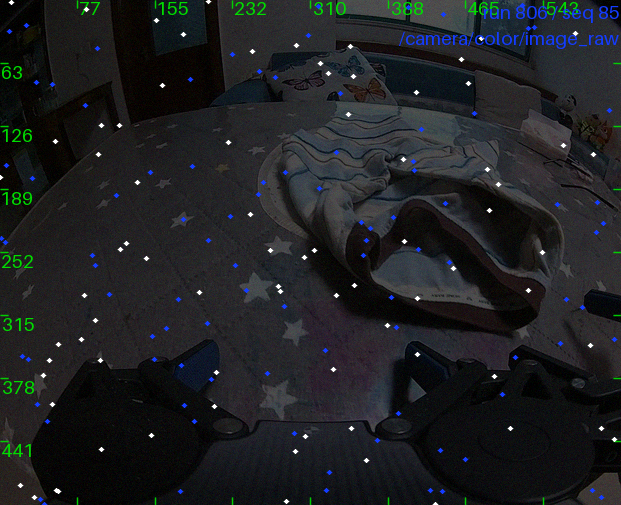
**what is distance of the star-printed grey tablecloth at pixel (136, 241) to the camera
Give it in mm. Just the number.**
238

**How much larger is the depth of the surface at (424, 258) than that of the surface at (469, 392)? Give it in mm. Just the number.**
134

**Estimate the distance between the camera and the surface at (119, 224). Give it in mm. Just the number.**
259

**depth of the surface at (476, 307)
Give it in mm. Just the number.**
175

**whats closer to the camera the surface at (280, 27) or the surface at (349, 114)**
surface at (349, 114)

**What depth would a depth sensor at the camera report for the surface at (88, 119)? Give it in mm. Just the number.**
1670

